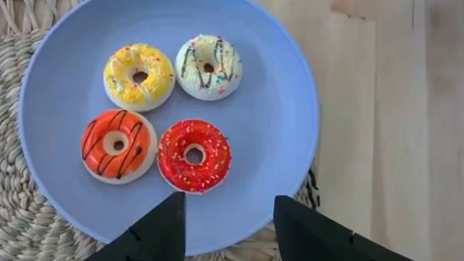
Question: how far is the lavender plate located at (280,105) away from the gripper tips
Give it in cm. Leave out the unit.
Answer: 13.3

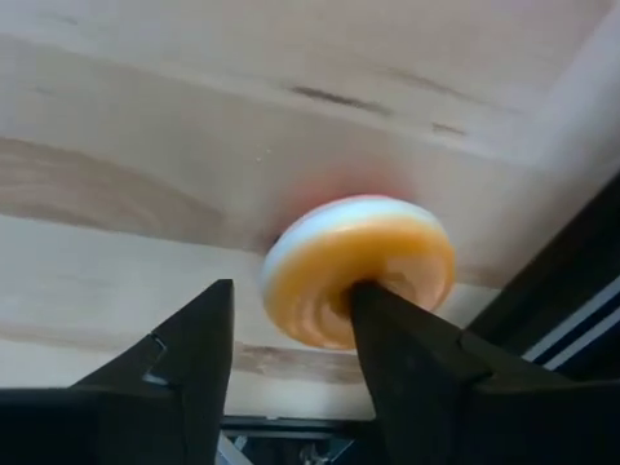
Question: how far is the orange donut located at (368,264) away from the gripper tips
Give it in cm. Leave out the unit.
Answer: 2.0

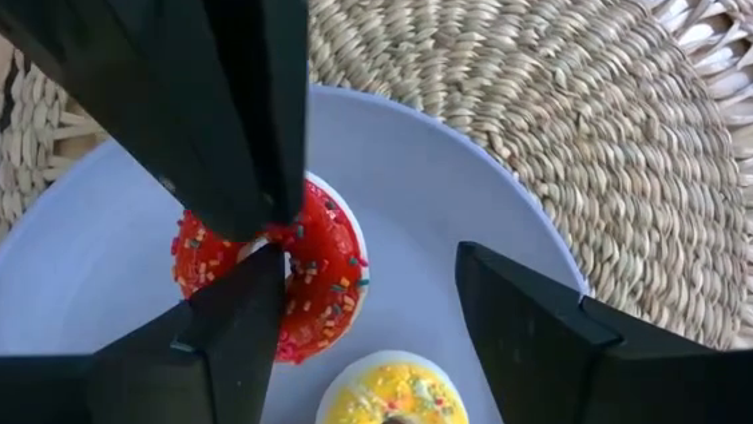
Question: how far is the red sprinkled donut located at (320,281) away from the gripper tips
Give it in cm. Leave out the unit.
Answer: 1.8

